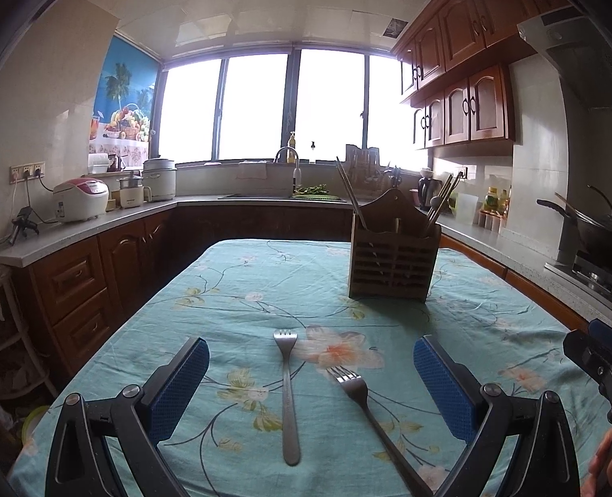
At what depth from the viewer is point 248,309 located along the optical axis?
1.080 ft

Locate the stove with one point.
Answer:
(596, 278)

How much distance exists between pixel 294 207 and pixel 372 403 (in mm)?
1251

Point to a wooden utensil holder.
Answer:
(393, 261)

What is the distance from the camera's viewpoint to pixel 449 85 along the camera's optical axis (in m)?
1.299

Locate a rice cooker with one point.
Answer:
(81,198)

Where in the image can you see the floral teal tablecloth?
(235, 297)

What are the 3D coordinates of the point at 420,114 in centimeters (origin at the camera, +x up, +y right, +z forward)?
(112.3, 93.9, 173.1)

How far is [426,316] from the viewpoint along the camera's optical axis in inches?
12.06

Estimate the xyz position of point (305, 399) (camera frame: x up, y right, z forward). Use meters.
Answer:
(-0.123, -0.001, 0.181)

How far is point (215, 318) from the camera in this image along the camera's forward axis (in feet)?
0.981

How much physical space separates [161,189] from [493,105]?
2.063 meters

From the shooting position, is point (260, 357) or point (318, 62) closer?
point (260, 357)

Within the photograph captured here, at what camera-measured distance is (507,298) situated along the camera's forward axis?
335mm

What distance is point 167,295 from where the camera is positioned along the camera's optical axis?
34.2 centimetres

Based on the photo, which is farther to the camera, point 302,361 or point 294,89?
point 294,89

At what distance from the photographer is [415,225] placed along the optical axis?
13.64 inches

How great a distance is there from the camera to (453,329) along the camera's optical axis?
0.885ft

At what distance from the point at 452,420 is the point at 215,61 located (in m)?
2.634

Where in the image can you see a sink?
[259, 197]

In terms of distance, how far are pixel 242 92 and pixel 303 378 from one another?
2.271 meters
